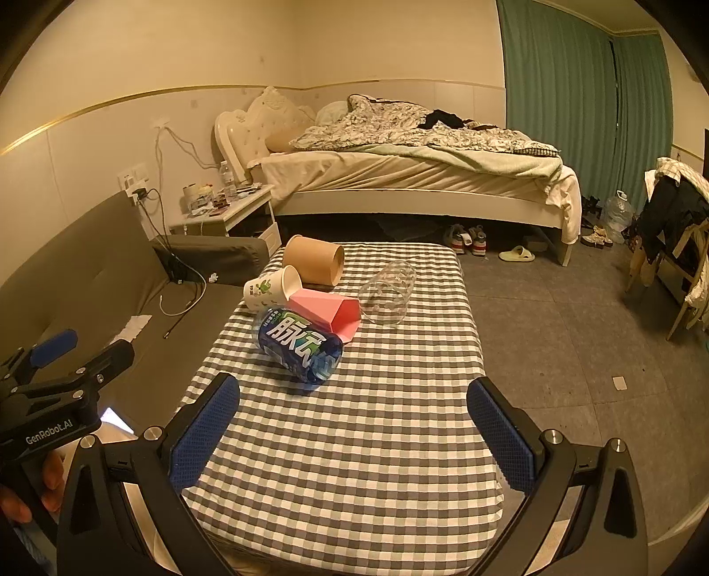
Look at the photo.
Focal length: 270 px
What's the range from the camera to the checked table at (355, 465)? In cm, please. No need to be exact.
=> 24
How distant is the checked table at (355, 465) from the point at (383, 467)? In cm, please. No need to be exact.
=> 3
Is the point at (383, 467) nearer the camera than the point at (403, 127), or is it the reverse?
=> point at (383, 467)
